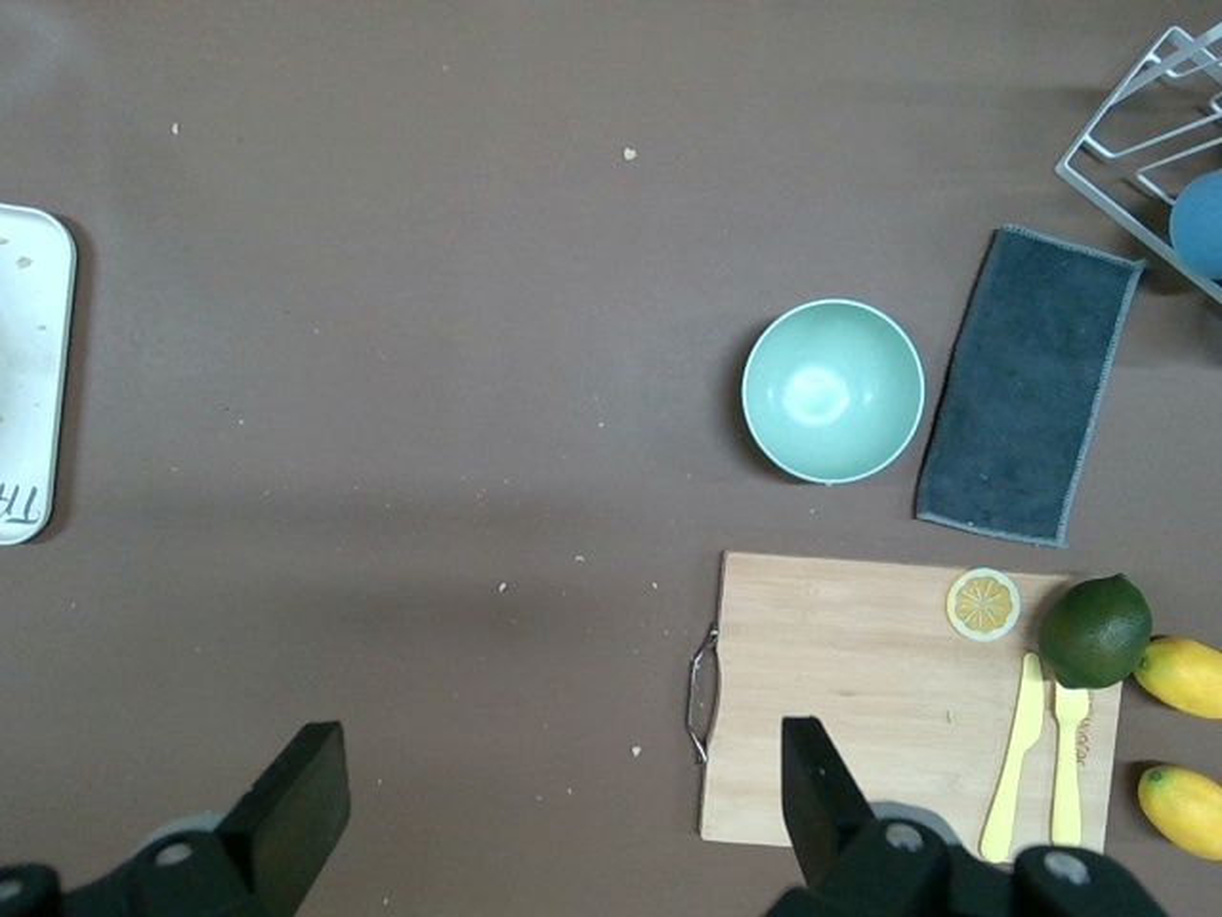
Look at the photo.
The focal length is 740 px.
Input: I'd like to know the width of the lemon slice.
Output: 6cm
